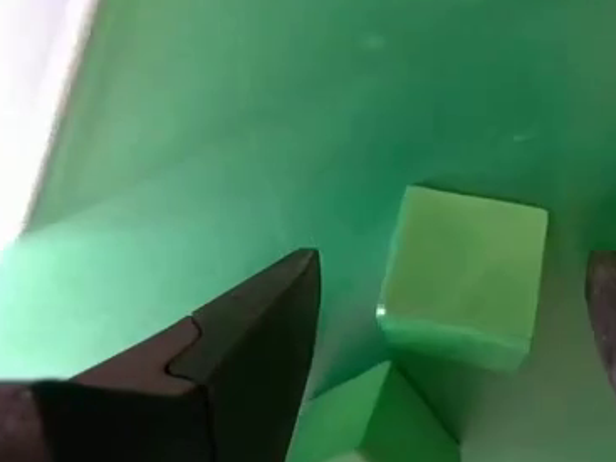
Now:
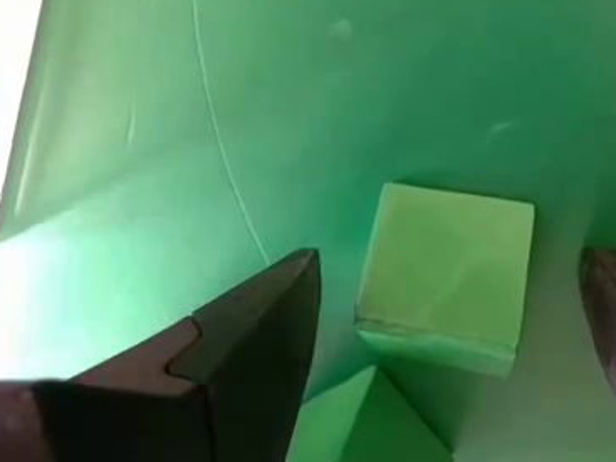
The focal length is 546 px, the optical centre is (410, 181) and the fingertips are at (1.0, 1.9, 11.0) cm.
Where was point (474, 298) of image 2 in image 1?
[491, 295]
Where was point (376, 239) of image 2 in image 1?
[399, 238]
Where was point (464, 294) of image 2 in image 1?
[481, 292]
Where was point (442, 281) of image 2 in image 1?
[460, 279]
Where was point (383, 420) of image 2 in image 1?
[396, 413]
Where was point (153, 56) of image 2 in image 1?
[191, 68]
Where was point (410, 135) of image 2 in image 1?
[431, 144]
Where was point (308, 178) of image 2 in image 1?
[333, 181]
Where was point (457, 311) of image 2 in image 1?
[474, 308]
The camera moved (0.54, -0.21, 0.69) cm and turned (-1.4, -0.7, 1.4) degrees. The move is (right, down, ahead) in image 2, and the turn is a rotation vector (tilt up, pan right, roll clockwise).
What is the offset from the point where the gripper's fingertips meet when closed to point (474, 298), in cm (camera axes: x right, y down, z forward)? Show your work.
Match in image 1: (491, 295)
Lens distortion: small
Without the rotation = (491, 295) rotated by (1.4, 0.7, -1.4) degrees = (500, 279)
Shift in x = 500 - 474 = 26 px
Pixels from centre = 500 - 410 = 90 px
Depth = (focal length * move right - pixels from centre * move ahead) / shift = (546 * 0.54 - 90 * 0.69) / 26 = (294.84 - 62.1) / 26 = 232.74 / 26 = 9.0 cm
Right of the camera = (x - centre x) * depth / focal length = (474 - 410) * 9.0 / 546 = 1.1 cm
Down from the camera = (y - centre y) * depth / focal length = (298 - 181) * 9.0 / 546 = 1.9 cm
From the fingertips = (right, down, depth) - fingertips = (1.1, 1.9, 9.0) - (1.0, 1.9, 11.0) = (0.1, 0.0, -2.0) cm
Between the fingers? yes
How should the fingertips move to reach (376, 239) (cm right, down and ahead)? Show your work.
Match in image 1: (399, 238)
Lens distortion: small
Without the rotation = (399, 238) rotated by (1.4, 0.7, -1.4) degrees = (407, 225)
Shift in x = 407 - 376 = 31 px
Pixels from centre = 407 - 410 = -3 px
Depth = (focal length * move right - pixels from centre * move ahead) / shift = (546 * 0.54 - (-3) * 0.69) / 31 = (294.84 - (-2.07)) / 31 = 296.91 / 31 = 9.6 cm
Right of the camera = (x - centre x) * depth / focal length = (376 - 410) * 9.6 / 546 = -0.6 cm
Down from the camera = (y - centre y) * depth / focal length = (239 - 181) * 9.6 / 546 = 1.0 cm
From the fingertips = (right, down, depth) - fingertips = (-0.6, 1.0, 9.6) - (1.0, 1.9, 11.0) = (-1.6, -0.9, -1.4) cm
Between the fingers? maybe
